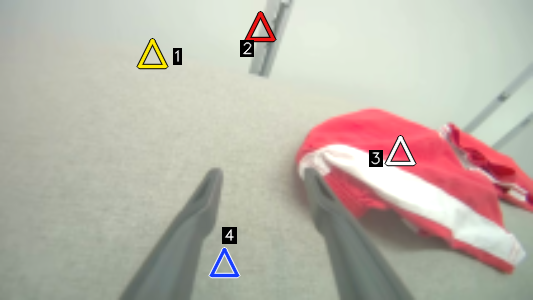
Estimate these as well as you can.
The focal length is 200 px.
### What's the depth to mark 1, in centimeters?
around 32.4 cm

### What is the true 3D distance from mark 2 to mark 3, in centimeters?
around 56.4 cm

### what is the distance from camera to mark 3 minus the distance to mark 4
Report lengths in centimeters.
around 6.5 cm

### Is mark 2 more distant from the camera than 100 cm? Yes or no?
no

